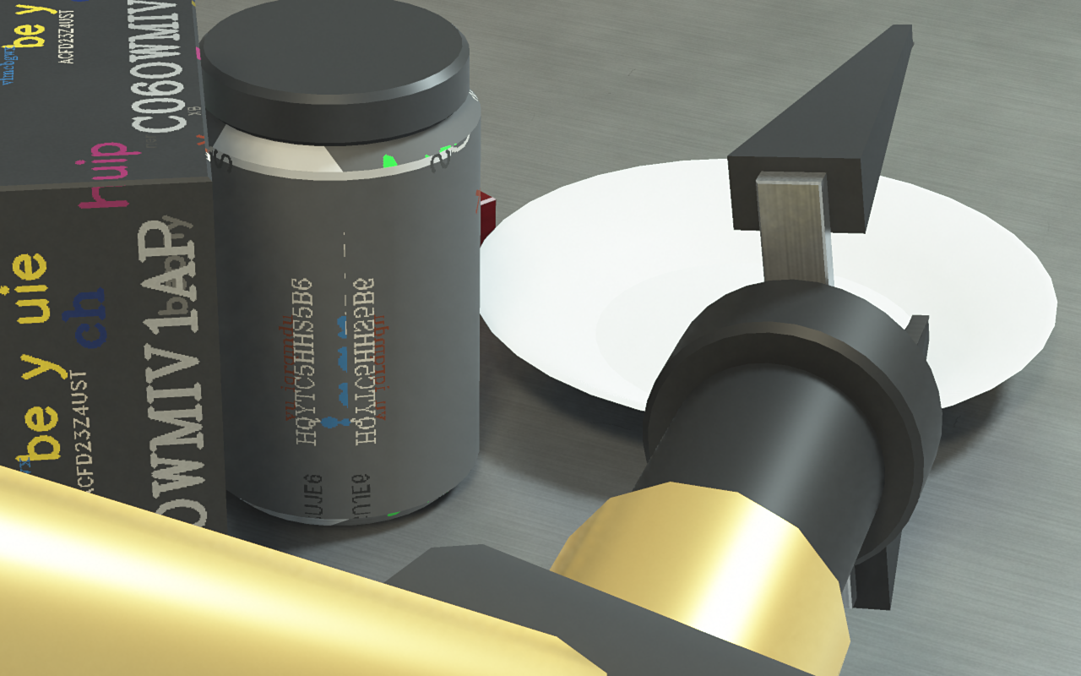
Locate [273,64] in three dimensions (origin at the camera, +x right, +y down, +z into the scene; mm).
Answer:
(-72, -73, 765)

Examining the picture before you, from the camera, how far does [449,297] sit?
0.789 metres

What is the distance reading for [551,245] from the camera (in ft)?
3.067

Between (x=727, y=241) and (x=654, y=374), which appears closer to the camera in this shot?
(x=654, y=374)

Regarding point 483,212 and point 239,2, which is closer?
point 483,212

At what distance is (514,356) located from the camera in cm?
90.3

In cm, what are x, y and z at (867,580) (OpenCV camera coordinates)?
(7.4, 5.5, 64.7)

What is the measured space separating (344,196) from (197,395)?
178mm

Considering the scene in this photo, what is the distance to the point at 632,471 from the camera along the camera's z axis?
841 mm

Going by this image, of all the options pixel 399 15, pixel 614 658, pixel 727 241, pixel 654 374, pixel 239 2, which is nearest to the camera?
pixel 614 658

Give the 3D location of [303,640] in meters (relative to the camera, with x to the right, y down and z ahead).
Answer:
(-0.034, 0.043, 0.406)

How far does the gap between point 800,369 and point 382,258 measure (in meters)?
0.206

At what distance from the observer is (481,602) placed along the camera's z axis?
48.3 centimetres

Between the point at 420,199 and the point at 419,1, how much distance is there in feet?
1.355

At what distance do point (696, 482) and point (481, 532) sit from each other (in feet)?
0.879

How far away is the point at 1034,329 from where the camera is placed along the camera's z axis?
0.876 meters

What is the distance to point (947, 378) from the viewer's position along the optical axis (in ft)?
2.866

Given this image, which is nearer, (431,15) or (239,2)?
(431,15)

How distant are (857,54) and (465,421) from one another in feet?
0.623

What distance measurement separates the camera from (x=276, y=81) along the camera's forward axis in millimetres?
755

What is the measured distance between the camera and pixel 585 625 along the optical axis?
47.8 centimetres

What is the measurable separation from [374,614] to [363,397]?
1.191ft

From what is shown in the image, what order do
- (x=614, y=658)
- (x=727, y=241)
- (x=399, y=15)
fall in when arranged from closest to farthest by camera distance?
(x=614, y=658) < (x=399, y=15) < (x=727, y=241)
